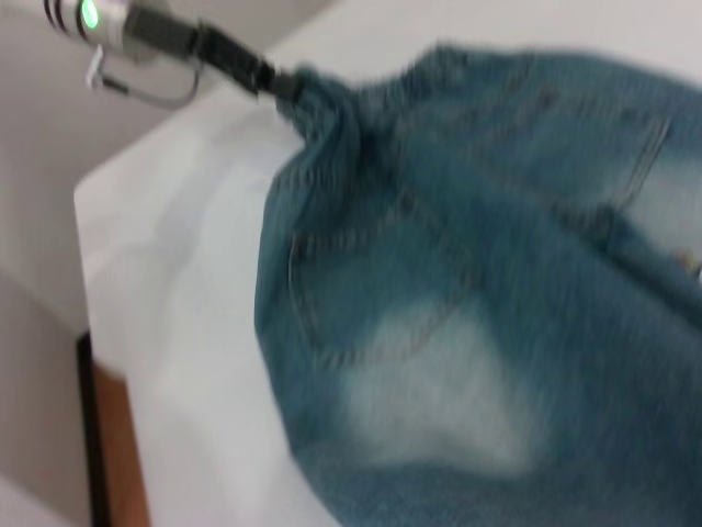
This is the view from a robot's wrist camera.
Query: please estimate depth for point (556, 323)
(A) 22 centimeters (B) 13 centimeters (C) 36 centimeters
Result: C
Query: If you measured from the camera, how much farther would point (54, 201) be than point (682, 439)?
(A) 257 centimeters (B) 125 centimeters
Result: B
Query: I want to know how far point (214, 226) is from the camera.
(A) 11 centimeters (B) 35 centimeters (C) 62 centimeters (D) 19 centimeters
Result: C
